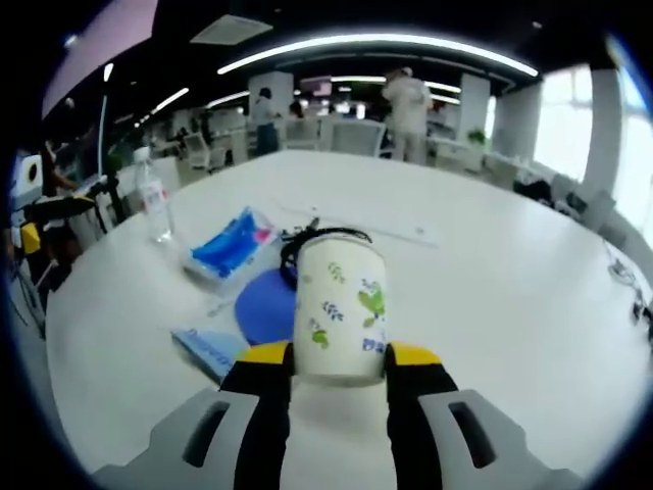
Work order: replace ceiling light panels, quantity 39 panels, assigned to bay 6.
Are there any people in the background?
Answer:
Yes, there are.
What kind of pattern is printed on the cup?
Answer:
It has green and bluish leaf-like designs on a white background.
The bottle at (153, 199) is how far from the spot at pixel (233, 410)?
Answer:
about 37.9 cm
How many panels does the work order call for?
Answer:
39 panels
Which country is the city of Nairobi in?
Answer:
Kenya
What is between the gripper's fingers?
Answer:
A white paper cup
